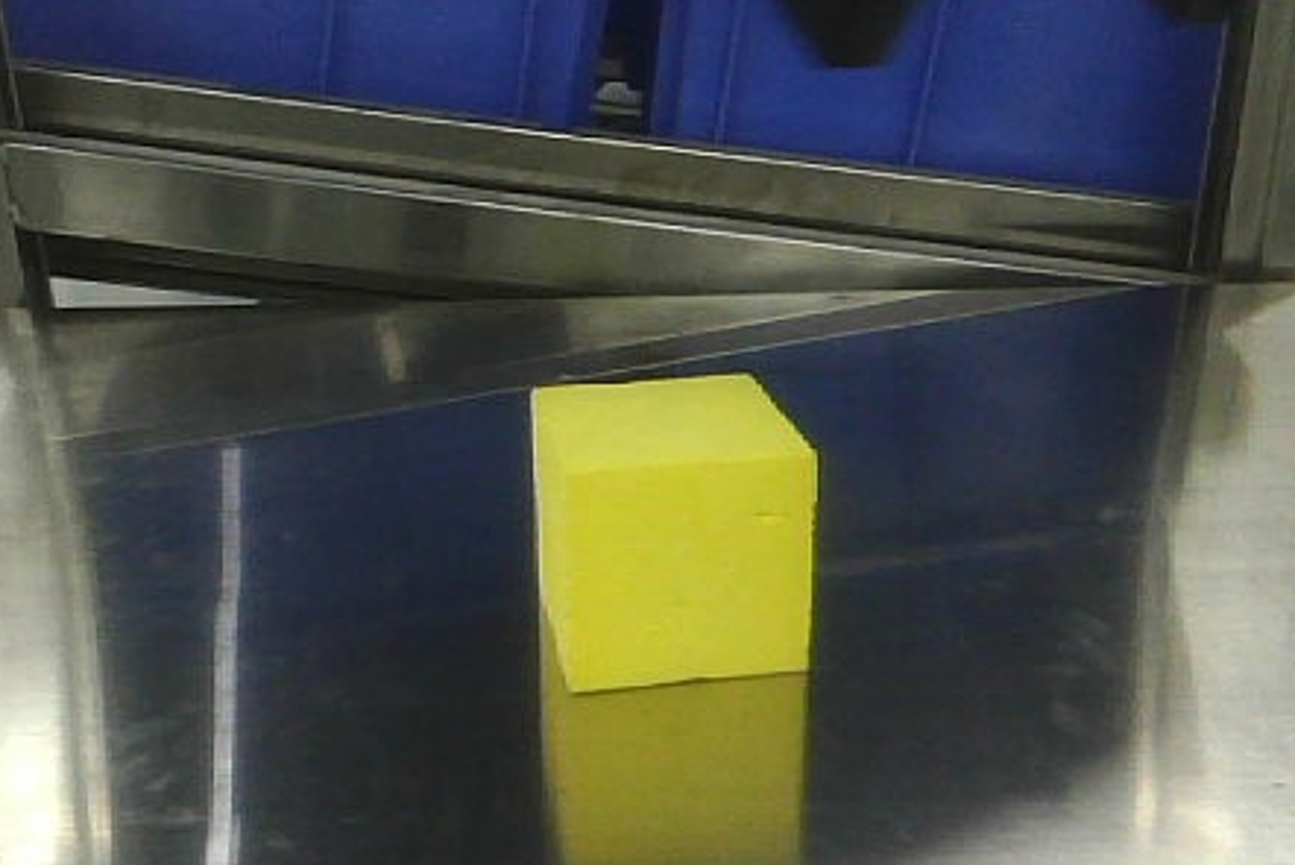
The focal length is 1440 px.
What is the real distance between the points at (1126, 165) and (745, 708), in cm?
51.3
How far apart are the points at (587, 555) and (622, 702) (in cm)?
4.0
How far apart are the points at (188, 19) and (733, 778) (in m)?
0.54
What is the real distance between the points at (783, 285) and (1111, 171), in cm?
20.0
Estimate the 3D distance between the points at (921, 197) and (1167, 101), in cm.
14.0
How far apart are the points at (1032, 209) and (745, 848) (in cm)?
45.8
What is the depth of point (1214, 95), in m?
0.69
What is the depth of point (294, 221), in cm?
67.1
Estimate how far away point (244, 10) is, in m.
0.73
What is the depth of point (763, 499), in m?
0.34
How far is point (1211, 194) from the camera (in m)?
0.70
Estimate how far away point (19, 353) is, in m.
0.69
